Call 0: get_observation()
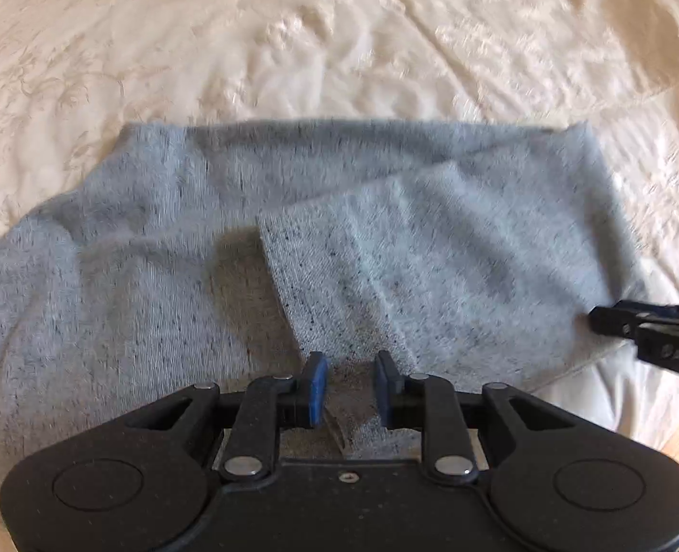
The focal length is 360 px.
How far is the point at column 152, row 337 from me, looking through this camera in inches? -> It's about 6.6 in away.
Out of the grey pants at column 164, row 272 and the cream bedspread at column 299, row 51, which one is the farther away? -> Looks like the cream bedspread.
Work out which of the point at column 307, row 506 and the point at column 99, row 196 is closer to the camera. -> The point at column 307, row 506 is in front.
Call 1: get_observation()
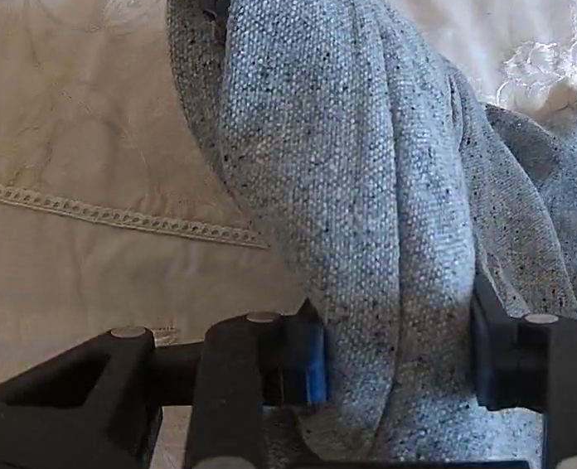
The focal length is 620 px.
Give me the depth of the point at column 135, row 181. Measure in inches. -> 10.1 in or so.
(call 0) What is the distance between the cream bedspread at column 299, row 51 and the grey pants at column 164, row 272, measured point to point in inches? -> That's roughly 8.0 in.
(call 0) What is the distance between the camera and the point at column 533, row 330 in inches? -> It's roughly 6.9 in from the lens.
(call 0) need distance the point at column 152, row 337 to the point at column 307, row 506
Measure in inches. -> I get 5.9 in.
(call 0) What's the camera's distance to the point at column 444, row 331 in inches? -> It's 6.8 in away.
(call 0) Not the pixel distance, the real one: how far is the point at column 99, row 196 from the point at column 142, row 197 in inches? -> Close to 1.3 in.
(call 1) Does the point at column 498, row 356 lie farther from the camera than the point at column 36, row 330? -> no
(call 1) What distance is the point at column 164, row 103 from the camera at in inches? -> About 10.4 in.
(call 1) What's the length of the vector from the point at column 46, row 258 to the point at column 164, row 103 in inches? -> 3.3 in or so.
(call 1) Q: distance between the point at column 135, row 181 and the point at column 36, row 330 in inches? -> That's roughly 3.0 in.
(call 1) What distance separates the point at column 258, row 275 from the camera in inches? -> 10.3 in from the camera.
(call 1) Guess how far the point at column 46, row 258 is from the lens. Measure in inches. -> The point at column 46, row 258 sits about 9.5 in away.
